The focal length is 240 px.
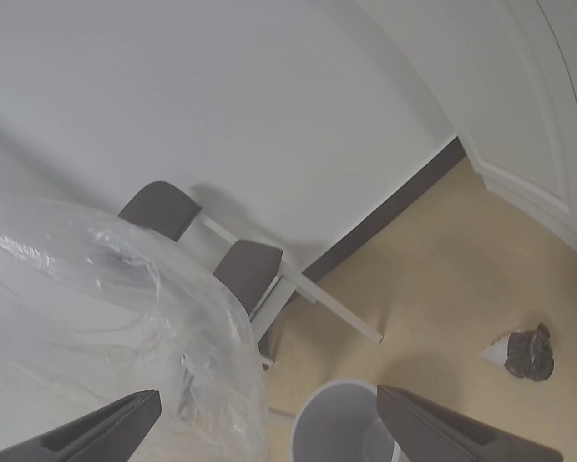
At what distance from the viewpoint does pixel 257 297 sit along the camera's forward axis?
0.436 meters

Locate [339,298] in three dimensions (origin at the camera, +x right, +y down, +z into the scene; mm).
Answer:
(199, 253, 875)

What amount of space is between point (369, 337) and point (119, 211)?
1.018 m

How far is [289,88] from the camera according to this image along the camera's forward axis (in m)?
0.700

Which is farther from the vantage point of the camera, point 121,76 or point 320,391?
point 121,76

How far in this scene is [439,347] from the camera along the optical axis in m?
0.485

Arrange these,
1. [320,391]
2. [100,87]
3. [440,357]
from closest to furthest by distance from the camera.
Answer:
[320,391], [440,357], [100,87]

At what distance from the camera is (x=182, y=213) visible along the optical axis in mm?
710

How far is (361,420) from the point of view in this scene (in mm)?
433

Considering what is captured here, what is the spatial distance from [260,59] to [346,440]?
1.055 metres

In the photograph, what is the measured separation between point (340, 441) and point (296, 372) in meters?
0.382

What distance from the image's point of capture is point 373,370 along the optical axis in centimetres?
57.1

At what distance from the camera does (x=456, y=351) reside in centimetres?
44.6

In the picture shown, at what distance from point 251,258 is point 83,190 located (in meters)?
0.807

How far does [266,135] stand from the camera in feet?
2.492

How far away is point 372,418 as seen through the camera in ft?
1.441

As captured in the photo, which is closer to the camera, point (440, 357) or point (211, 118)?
point (440, 357)

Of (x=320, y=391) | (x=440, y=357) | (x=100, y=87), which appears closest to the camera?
(x=320, y=391)

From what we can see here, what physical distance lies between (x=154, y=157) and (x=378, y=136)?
775mm

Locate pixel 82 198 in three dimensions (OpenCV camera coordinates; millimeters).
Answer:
(-838, -170, 768)

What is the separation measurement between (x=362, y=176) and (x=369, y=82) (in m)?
0.317

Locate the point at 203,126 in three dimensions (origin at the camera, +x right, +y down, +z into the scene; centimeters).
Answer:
(-26.8, -34.8, 72.7)

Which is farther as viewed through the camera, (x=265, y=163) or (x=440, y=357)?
(x=265, y=163)
